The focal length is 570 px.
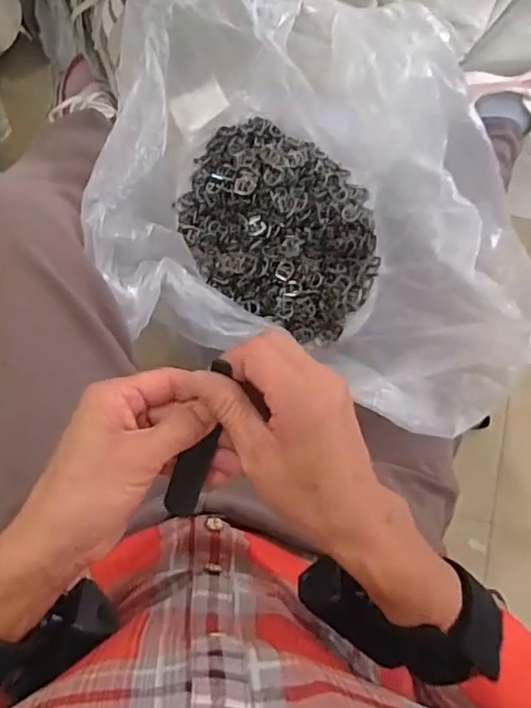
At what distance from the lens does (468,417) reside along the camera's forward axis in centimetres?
47.8

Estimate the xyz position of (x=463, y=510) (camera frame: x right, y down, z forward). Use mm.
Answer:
(273, 216, 874)

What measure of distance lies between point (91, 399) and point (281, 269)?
1.115 feet

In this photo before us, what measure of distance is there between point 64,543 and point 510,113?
0.781 metres

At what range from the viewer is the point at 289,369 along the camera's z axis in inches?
10.99

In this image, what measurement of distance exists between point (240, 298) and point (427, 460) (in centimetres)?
23.0

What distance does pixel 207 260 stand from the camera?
0.580m

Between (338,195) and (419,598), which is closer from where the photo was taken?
(419,598)

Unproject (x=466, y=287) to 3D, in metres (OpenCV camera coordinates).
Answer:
(0.177, -0.063, 0.536)

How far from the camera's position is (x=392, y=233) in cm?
59.6

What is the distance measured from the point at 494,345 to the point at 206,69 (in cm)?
39.6

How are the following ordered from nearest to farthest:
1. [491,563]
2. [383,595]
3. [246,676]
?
[246,676] → [383,595] → [491,563]

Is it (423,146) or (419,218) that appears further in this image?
(419,218)

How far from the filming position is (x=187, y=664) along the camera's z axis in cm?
25.8

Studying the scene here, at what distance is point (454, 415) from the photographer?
48.2 centimetres

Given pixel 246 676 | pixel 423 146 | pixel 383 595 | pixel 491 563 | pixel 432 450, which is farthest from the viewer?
pixel 491 563

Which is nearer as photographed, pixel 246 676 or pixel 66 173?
pixel 246 676

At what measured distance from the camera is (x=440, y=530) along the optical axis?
21.81 inches

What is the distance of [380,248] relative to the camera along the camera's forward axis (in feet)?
1.980

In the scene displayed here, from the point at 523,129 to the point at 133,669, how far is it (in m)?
0.802

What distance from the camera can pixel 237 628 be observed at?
33.7 centimetres

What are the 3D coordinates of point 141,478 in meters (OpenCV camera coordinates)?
(-0.062, 0.060, 0.280)

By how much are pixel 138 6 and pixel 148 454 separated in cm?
46.0
